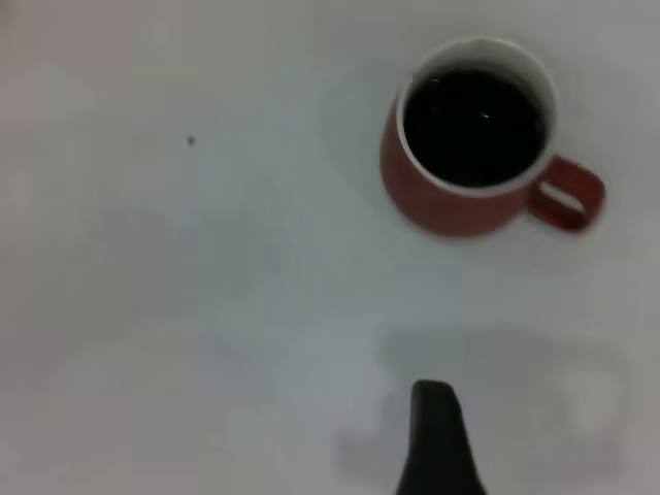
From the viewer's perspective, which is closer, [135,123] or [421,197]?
[421,197]

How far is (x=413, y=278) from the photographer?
392mm

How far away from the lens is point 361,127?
41.3cm

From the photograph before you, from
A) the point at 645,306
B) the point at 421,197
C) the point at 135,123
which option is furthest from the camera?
the point at 135,123

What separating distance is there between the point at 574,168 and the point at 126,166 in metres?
0.276

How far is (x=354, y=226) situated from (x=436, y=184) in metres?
0.096

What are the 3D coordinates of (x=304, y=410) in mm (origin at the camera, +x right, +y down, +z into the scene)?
(-12, 95, 378)

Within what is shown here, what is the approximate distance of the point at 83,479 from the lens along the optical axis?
37.4 cm

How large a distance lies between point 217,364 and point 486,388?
6.43 inches

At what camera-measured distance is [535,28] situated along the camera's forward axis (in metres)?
0.422

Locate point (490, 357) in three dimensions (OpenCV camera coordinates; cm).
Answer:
(10.0, 6.3, 38.1)

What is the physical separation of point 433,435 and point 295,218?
1.007ft

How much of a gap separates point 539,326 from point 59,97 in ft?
1.147

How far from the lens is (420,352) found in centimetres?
38.3

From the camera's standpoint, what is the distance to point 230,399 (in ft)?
1.248

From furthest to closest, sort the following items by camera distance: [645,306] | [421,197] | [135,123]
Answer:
[135,123] > [645,306] > [421,197]

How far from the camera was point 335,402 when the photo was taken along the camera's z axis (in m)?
0.378

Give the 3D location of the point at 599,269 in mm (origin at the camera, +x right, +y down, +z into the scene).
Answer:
(169, 10, 389)

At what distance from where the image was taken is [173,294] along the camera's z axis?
0.394m

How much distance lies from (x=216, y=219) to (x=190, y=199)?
2.2 centimetres

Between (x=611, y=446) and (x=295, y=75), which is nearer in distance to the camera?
(x=611, y=446)

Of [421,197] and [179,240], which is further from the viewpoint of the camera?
[179,240]

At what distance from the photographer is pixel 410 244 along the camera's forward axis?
15.59 inches
